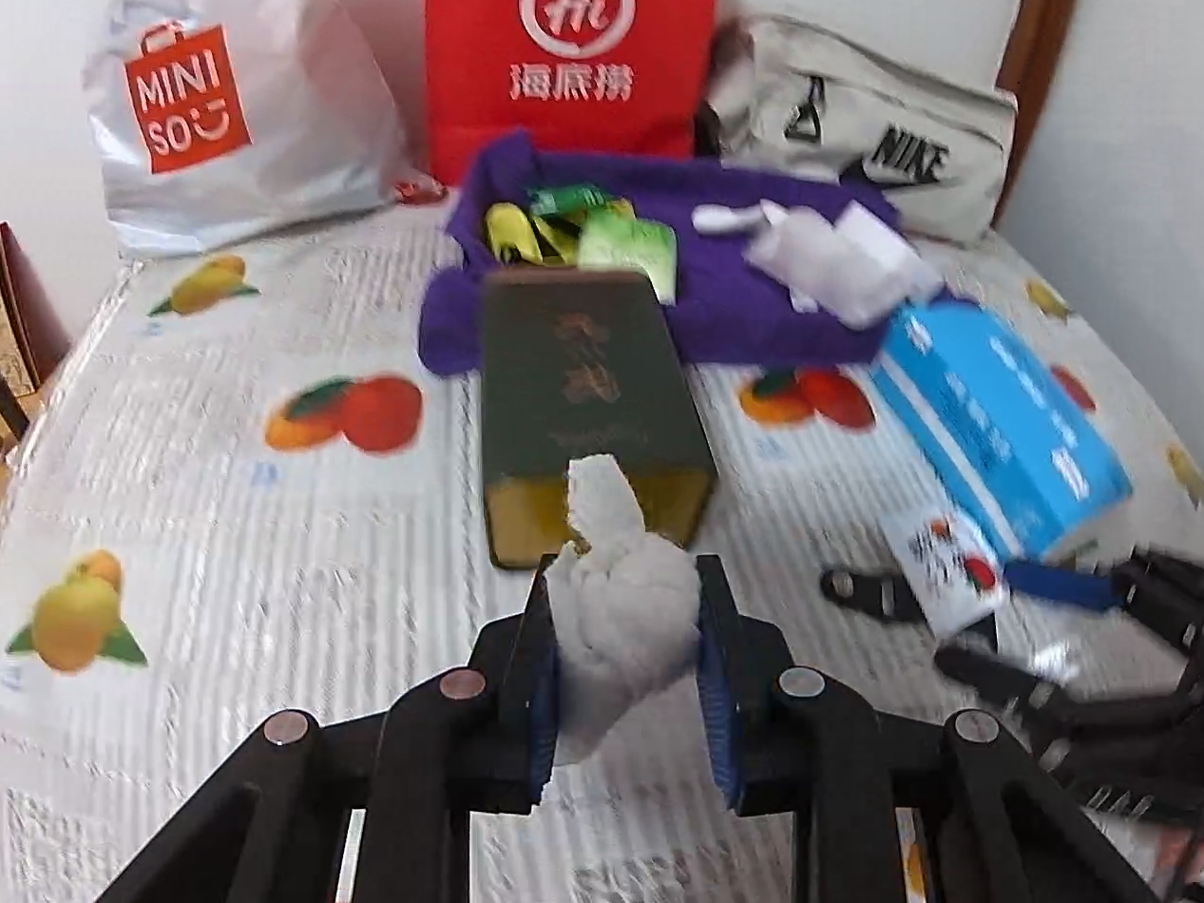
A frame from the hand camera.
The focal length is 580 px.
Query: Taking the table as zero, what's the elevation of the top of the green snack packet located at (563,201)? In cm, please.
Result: 5.3
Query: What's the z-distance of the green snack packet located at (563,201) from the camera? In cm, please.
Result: 33.5
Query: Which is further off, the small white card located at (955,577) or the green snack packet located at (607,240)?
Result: green snack packet
